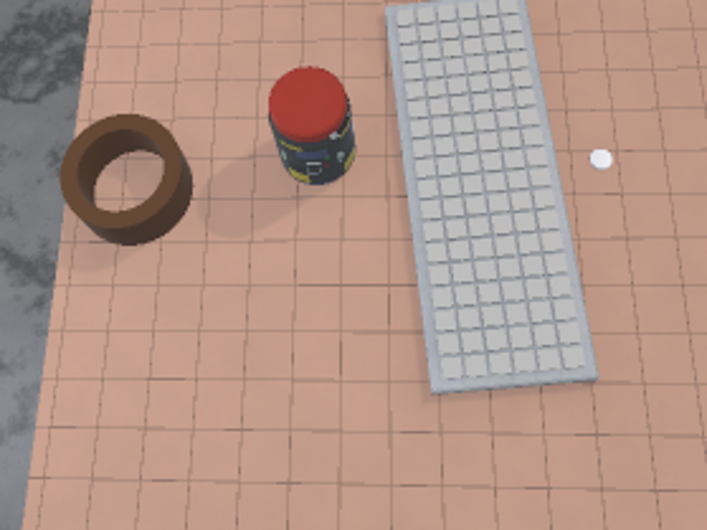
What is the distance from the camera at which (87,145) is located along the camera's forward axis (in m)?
0.776

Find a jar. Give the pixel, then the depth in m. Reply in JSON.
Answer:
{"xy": [312, 125], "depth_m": 0.708}

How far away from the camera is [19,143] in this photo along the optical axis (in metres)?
1.671

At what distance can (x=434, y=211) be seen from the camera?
0.776 m

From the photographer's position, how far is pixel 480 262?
2.499 feet

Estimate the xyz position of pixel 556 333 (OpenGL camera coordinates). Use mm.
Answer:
(161, -52, -746)

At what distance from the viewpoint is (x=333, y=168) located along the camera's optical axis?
774 millimetres

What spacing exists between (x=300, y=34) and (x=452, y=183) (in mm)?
212

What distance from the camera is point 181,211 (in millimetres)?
795

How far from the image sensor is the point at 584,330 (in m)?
0.745

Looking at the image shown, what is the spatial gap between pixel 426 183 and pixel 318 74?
138mm

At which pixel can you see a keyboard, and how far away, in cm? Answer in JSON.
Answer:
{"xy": [485, 199], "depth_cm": 78.0}

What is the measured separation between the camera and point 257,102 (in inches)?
32.79

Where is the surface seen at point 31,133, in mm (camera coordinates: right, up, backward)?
(-604, 247, -1675)

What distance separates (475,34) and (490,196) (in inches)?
6.22

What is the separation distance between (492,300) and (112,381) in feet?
1.051
